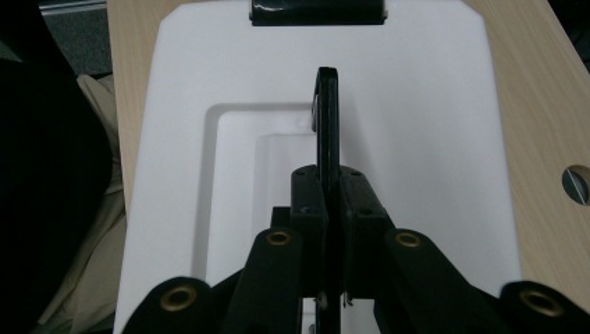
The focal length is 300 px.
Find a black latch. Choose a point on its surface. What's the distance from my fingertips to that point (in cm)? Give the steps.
Where the fingertips would meet: pixel (318, 184), depth: about 11.2 cm
Black latch: pixel (302, 17), depth: about 14.7 cm
Forward = object depth - fingertip depth = 14.7 - 11.2 = 3.5 cm
Right of the fingertips: about -0.5 cm
Down from the fingertips: about -7.9 cm
Distance = sqrt(forward^2 + right^2 + down^2) = sqrt(3.5^2 + (-0.5)^2 + (-7.9)^2) = 8.7 cm
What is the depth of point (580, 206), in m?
0.35
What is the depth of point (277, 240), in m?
0.07
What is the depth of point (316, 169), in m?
0.10
